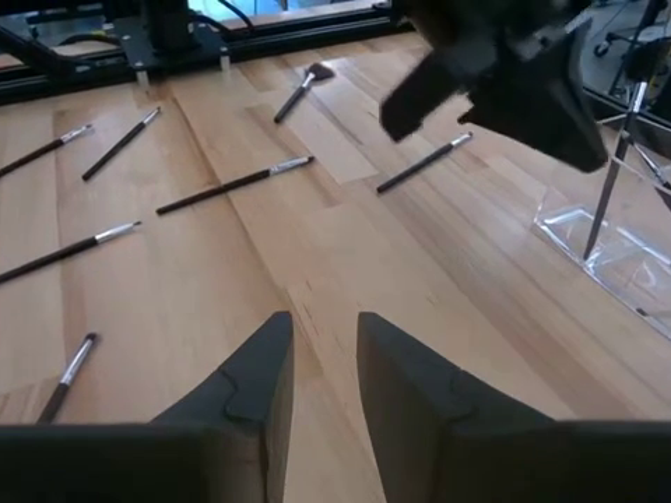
(1) Please report the distance between the lens and the silver ferrule near [294, 162]. Use cm.
Solution: 42.0 cm
